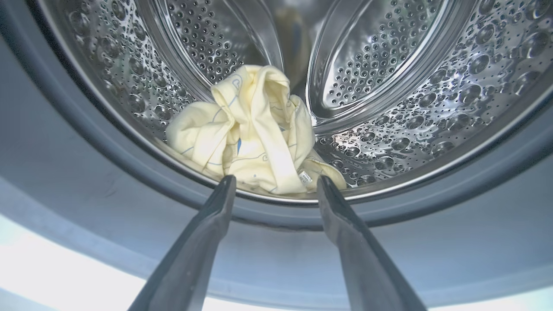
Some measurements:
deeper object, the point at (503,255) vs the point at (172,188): the point at (172,188)
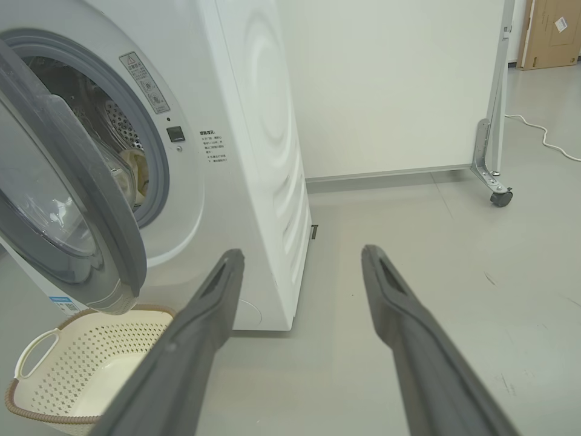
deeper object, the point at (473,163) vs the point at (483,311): the point at (473,163)
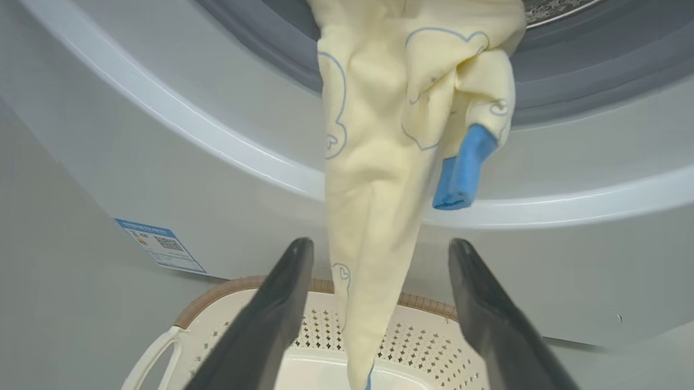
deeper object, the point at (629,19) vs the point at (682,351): the point at (682,351)
